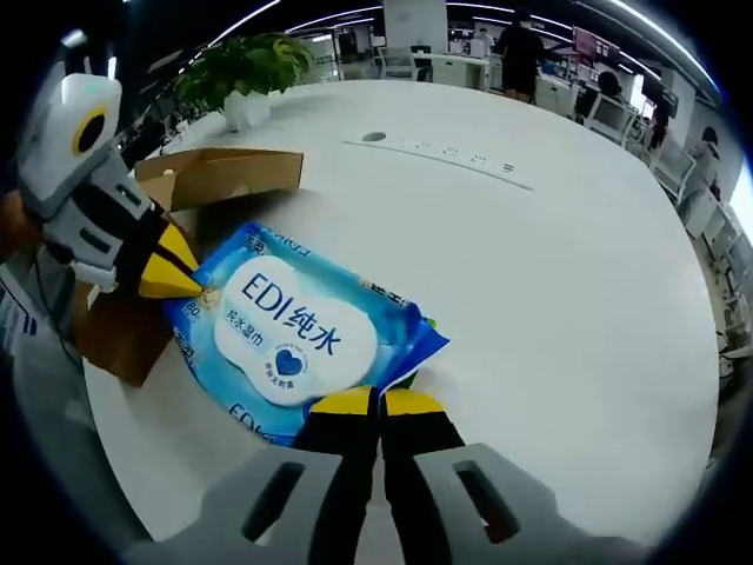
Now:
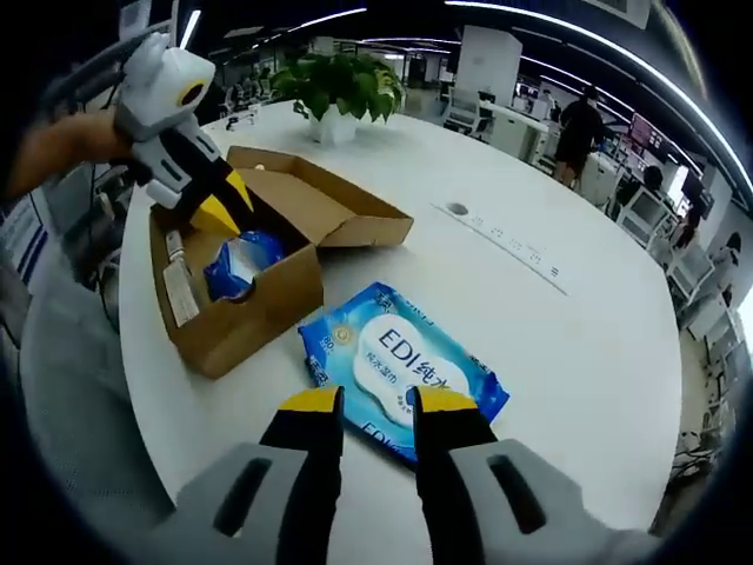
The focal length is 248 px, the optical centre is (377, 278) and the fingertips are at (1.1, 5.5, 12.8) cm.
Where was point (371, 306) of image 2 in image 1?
[241, 255]
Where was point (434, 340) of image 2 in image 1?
[318, 275]
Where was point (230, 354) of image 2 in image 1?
[131, 357]
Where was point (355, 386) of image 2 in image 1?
[221, 357]
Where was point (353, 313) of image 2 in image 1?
[219, 269]
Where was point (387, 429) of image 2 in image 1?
[259, 411]
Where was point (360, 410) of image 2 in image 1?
[228, 388]
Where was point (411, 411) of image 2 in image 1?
[288, 386]
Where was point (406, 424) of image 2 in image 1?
[282, 403]
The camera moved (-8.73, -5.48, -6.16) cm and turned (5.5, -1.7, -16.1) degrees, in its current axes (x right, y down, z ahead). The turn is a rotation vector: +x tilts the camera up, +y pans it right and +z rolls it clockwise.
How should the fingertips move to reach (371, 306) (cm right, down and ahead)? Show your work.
Match in image 1: (241, 255)
Lens distortion: too large to triangulate
Depth ≈ 23.6 cm
Right of the camera = (x − centre x) × depth ÷ focal length = (371 − 377) × 23.6 ÷ 248 = -0.6 cm
Down from the camera = (y − centre y) × depth ÷ focal length = (306 − 278) × 23.6 ÷ 248 = 2.7 cm
From the fingertips = (right, down, depth) − fingertips = (-0.6, 2.7, 23.6) − (1.1, 5.5, 12.8) = (-1.7, -2.8, 10.8) cm
Between the fingers? no
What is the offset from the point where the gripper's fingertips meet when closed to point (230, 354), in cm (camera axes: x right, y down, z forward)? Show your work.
Match in image 1: (131, 357)
Lens distortion: too large to triangulate
Depth ≈ 20.1 cm
Right of the camera ≈ -14.2 cm
Down from the camera ≈ 7.4 cm
From the fingertips = (right, down, depth) − fingertips = (-14.2, 7.4, 20.1) − (1.1, 5.5, 12.8) = (-15.3, 1.9, 7.3) cm
Between the fingers? no
